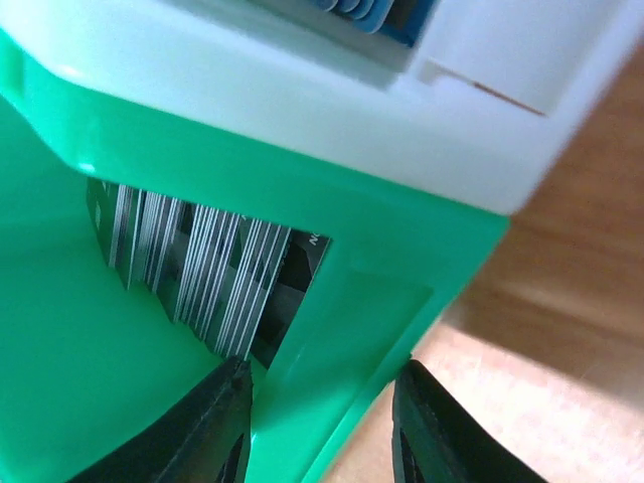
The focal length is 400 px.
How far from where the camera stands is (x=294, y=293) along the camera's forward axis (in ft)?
0.427

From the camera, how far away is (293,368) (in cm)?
8.2

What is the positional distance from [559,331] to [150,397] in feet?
0.410

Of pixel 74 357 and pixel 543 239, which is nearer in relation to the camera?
pixel 543 239

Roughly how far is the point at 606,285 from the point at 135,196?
0.164 meters

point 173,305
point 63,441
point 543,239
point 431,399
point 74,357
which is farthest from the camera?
point 173,305

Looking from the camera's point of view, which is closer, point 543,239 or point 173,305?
point 543,239

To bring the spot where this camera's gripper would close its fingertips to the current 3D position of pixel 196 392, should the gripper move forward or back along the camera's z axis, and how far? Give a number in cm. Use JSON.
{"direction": "back", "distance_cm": 2.6}

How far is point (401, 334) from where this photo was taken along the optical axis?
3.29 inches

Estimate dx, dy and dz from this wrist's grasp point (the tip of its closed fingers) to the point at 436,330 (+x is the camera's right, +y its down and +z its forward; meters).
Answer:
(0.031, -0.007, 0.014)

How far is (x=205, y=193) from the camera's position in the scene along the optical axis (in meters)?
0.055

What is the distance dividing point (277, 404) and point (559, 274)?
7.0 cm

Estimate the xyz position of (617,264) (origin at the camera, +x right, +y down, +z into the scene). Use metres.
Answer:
(0.062, 0.005, 0.082)

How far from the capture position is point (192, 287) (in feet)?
0.513

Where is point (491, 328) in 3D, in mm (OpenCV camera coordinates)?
(44, 23, 101)

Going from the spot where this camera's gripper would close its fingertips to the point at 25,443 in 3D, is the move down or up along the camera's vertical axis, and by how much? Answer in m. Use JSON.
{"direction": "down", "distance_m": 0.024}

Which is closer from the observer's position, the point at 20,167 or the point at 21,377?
the point at 21,377

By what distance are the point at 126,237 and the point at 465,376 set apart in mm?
148

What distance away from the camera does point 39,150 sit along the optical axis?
17.2 cm

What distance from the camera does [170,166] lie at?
0.052 meters

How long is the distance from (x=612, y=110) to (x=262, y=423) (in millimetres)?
100

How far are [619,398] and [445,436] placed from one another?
2.25 inches

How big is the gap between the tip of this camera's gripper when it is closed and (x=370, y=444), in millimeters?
55

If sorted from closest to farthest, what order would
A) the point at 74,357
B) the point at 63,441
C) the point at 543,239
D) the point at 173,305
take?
the point at 543,239, the point at 63,441, the point at 74,357, the point at 173,305

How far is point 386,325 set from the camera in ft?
0.265

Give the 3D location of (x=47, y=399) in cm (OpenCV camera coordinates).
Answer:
(-8.5, 5.0, 12.1)

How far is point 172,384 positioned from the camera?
139 millimetres
